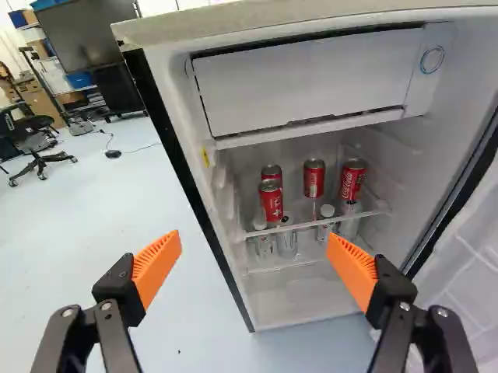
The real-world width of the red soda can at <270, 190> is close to 5.1 cm.
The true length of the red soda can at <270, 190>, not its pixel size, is 10.7 cm.
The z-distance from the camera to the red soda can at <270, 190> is 43.5 cm.
